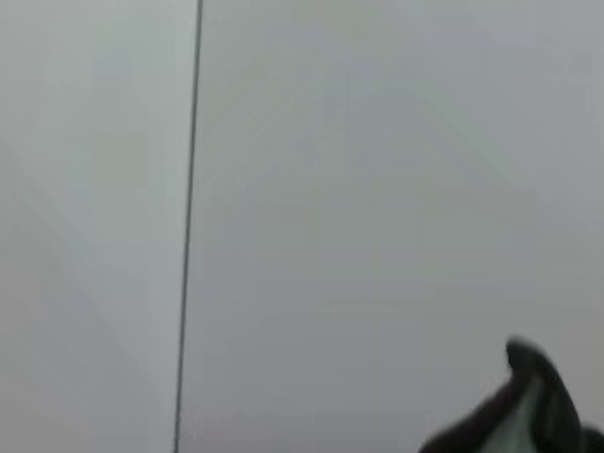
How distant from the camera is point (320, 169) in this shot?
0.97m

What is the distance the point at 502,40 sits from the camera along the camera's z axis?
0.98 meters

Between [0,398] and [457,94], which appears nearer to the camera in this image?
[0,398]

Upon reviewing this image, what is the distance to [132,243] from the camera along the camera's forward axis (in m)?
0.87

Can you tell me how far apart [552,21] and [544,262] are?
0.739ft

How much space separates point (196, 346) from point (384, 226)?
197mm

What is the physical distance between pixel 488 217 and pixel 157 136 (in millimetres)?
297

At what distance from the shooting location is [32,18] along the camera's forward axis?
2.449ft

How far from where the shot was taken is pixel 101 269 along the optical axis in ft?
2.70

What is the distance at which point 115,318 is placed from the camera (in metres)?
0.84

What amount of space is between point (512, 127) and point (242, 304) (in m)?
0.29

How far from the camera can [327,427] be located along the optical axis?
91.1 centimetres

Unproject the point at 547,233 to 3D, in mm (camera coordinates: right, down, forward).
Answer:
(207, 5, 933)

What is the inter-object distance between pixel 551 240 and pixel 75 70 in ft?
1.40

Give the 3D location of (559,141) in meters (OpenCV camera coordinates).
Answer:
(0.223, -0.075, 0.954)

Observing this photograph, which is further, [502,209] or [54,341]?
[502,209]

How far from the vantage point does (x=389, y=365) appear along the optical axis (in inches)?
36.12

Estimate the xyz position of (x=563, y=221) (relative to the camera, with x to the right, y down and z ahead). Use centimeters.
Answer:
(22.0, -0.6, 93.4)

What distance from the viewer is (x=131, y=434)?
0.85 m

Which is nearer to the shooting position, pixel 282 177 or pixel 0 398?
pixel 0 398

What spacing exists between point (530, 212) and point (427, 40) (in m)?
0.18
